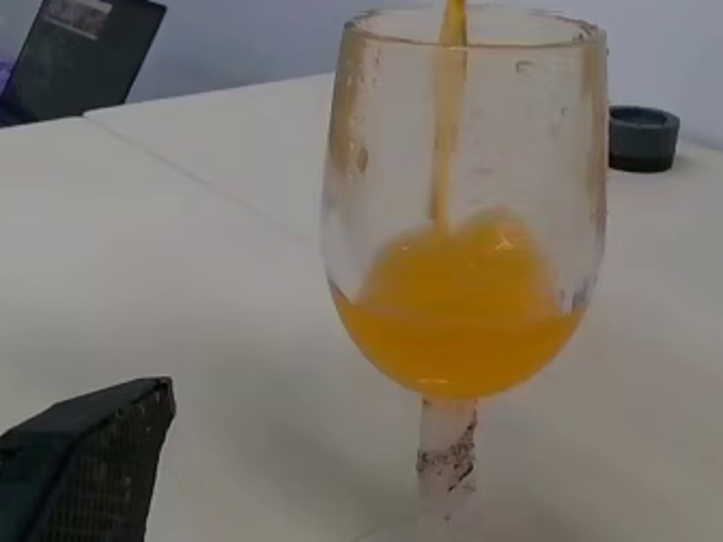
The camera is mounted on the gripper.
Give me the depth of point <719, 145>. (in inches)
28.1 inches

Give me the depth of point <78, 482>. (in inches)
2.9 inches

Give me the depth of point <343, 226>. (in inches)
7.9 inches

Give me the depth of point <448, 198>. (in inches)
7.3 inches

